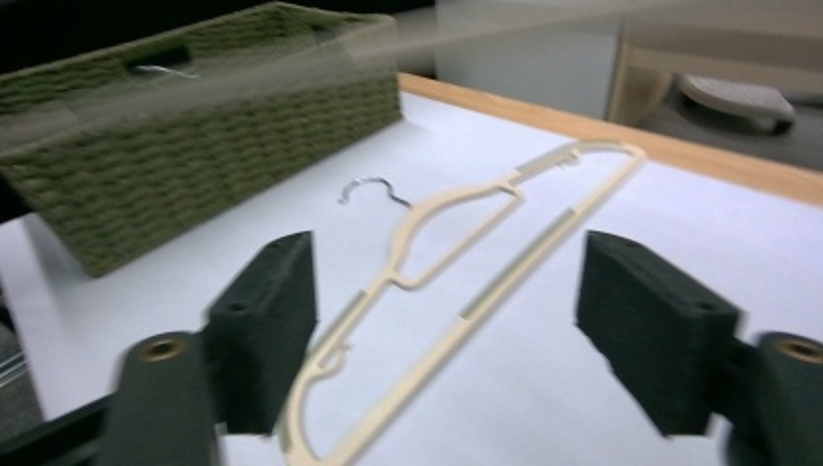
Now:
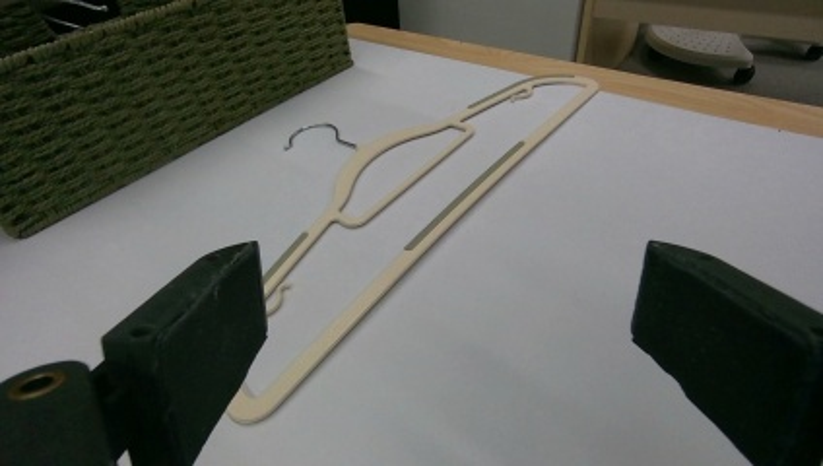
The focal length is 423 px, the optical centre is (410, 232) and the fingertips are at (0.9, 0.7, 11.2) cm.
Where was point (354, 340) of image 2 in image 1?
[414, 408]
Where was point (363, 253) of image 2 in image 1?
[420, 317]
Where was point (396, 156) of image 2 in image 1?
[449, 217]
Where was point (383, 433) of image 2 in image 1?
out of view
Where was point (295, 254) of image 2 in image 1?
[353, 313]
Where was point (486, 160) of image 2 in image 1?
[537, 226]
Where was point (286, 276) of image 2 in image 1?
[345, 336]
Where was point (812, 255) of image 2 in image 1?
out of view
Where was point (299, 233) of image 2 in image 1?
[357, 291]
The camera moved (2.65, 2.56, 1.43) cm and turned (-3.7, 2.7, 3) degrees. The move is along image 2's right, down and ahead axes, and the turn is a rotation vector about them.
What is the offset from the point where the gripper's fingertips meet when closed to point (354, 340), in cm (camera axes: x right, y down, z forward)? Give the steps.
Same point in image 1: (414, 408)
Lens distortion: small
Corrected for the turn = (414, 408) rotated by (3.7, -2.7, -3) degrees = (402, 377)
Disparity in x = 402 − 354 = 48 px
Pixels from centre = 402 − 410 = -8 px
Depth = (focal length × move right − pixels from centre × move ahead) / disparity = (423 × 2.65 − (-8) × 1.43) / 48 = (1120.95 − (-11.44)) / 48 = 1132.39 / 48 = 23.6 cm
Right of the camera = (x − centre x) × depth / focal length = (354 − 410) × 23.6 / 423 = -3.1 cm
Down from the camera = (y − centre y) × depth / focal length = (340 − 232) × 23.6 / 423 = 6.0 cm
Offset = (right, down, depth) − fingertips = (-3.1, 6.0, 23.6) − (0.9, 0.7, 11.2) = (-4.0, 5.3, 12.4) cm
Between the fingers? no
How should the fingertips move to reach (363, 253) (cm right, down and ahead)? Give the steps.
Same point in image 1: (420, 317)
Lens distortion: small
Corrected for the turn = (420, 317) rotated by (3.7, -2.7, -3) degrees = (404, 289)
Disparity in x = 404 − 363 = 41 px
Pixels from centre = 404 − 410 = -6 px
Depth = (focal length × move right − pixels from centre × move ahead) / disparity = (423 × 2.65 − (-6) × 1.43) / 41 = (1120.95 − (-8.58)) / 41 = 1129.53 / 41 = 27.5 cm
Right of the camera = (x − centre x) × depth / focal length = (363 − 410) × 27.5 / 423 = -3.1 cm
Down from the camera = (y − centre y) × depth / focal length = (253 − 232) × 27.5 / 423 = 1.4 cm
Offset = (right, down, depth) − fingertips = (-3.1, 1.4, 27.5) − (0.9, 0.7, 11.2) = (-4.0, 0.7, 16.3) cm
Between the fingers? no
